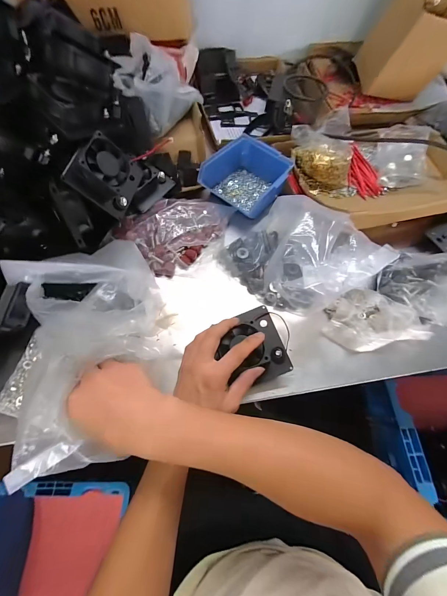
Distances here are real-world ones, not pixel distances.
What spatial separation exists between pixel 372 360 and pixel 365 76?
0.695 metres

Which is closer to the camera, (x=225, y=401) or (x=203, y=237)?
(x=225, y=401)

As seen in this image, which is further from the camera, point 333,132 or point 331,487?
point 333,132

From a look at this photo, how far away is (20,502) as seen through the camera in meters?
0.757

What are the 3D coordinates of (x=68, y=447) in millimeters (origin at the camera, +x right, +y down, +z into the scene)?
(-155, 150, 255)

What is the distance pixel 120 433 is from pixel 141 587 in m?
0.178

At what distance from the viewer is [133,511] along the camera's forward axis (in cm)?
27.7

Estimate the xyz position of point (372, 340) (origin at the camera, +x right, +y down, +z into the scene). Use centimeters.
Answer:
(21.5, 6.2, 36.8)

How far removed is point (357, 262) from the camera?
335 mm

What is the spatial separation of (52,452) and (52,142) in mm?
368

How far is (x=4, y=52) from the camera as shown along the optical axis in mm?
301

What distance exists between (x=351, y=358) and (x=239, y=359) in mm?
185

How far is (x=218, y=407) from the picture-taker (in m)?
0.291

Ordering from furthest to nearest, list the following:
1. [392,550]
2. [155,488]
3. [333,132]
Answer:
[333,132], [155,488], [392,550]

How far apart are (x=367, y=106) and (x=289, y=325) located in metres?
0.611

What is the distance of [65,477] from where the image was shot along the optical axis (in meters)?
0.692

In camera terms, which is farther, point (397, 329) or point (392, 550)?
point (397, 329)

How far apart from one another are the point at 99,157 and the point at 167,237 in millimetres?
136

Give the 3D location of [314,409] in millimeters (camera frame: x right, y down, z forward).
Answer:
(285, 347, 795)

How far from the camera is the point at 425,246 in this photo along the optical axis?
46.3cm

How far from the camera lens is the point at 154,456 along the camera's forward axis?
0.239 meters

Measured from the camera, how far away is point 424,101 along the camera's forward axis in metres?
0.645

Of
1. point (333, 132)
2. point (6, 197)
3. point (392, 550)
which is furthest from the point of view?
point (333, 132)
